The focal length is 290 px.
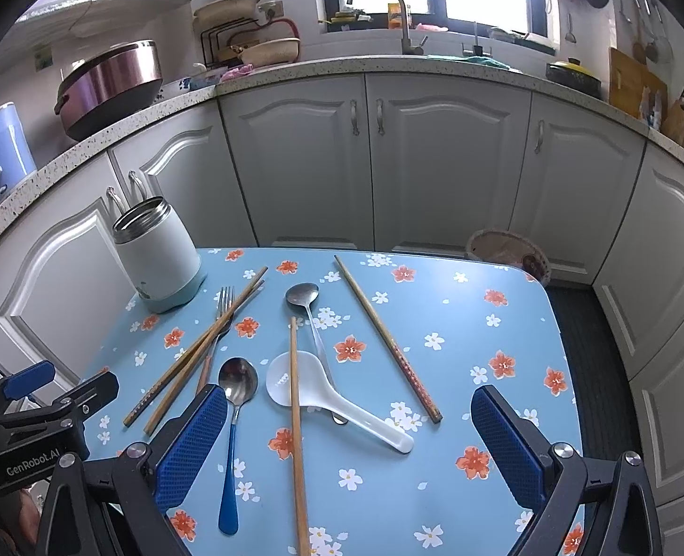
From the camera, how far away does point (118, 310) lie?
491 mm

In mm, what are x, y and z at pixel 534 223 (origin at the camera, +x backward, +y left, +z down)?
(-802, -635, -197)

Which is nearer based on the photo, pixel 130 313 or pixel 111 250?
pixel 130 313

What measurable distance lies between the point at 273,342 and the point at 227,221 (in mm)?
743

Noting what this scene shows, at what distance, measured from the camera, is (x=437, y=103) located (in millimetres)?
648

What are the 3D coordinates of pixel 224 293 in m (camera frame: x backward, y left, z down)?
(-0.351, 0.150, 0.018)

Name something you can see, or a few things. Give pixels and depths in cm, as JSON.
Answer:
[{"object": "blue floral cover", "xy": [484, 329], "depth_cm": 27.5}, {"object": "woven basket", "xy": [507, 254], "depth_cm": 83.3}, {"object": "blue-handled spoon", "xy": [234, 423], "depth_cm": 21.9}, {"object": "steel spoon", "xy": [305, 302], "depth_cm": 31.2}, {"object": "white soup spoon", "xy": [338, 400], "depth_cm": 22.1}, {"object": "fork", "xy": [222, 308], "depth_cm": 32.9}]

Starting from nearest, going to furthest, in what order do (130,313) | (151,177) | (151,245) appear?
(151,245)
(130,313)
(151,177)

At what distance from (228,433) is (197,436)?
0.167m

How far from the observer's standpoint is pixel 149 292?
0.313 meters

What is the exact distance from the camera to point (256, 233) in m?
1.097

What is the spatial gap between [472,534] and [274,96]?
0.969 meters

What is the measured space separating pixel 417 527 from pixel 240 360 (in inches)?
8.17

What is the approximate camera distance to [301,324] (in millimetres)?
303

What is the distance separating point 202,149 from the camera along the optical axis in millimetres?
724

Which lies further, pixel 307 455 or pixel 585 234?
pixel 585 234

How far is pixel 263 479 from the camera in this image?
18.4cm

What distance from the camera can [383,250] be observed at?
3.392 feet
